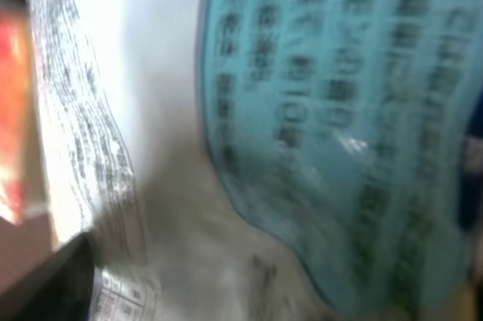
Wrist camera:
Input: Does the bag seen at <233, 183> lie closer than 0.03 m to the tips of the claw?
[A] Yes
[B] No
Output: B
